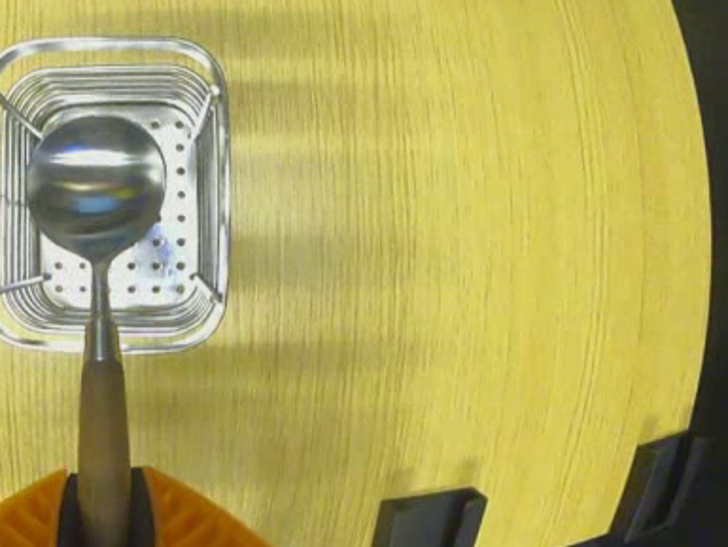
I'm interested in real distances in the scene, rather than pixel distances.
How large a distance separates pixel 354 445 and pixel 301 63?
0.688ft

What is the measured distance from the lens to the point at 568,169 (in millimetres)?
323

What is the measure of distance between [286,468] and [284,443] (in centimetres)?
1.5

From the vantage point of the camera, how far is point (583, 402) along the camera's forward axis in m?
0.333

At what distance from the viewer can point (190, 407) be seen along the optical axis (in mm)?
263

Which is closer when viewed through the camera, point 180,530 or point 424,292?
point 180,530

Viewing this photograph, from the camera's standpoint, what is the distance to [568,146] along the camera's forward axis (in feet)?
1.061

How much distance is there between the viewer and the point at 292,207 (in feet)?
0.901

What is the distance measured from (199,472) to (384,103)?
8.59 inches

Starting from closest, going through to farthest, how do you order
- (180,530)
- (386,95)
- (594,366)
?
(180,530) → (386,95) → (594,366)

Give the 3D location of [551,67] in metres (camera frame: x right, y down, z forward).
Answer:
(0.118, -0.125, 0.322)

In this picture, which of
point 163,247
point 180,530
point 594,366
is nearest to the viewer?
point 180,530

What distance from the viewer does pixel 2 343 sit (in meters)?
0.237

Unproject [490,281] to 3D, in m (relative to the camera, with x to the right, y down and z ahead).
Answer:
(0.066, 0.005, 0.308)

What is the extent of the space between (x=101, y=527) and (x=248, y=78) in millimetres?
229

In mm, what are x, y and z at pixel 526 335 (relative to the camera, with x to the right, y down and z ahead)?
(89, 38, 316)

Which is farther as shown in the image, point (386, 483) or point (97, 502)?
point (386, 483)

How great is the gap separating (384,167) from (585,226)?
127mm

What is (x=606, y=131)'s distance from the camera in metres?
0.333

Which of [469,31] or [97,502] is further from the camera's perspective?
[469,31]

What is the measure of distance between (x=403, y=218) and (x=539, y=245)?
8.2cm

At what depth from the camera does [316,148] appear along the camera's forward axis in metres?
0.278

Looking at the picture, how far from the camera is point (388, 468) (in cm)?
29.5
